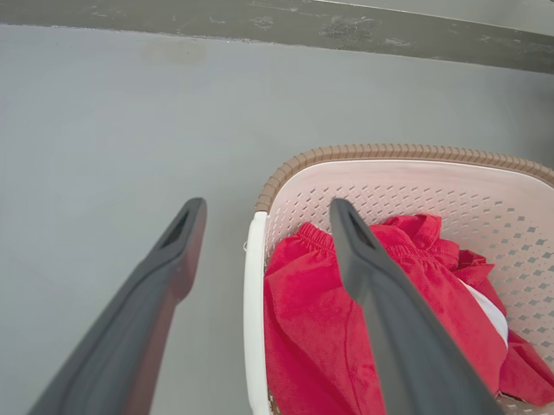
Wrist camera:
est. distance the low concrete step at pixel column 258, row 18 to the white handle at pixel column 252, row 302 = 416 millimetres
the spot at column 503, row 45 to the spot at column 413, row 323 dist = 625 millimetres
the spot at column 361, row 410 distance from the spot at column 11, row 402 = 284 millimetres
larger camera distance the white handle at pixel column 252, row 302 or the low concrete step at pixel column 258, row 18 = the low concrete step
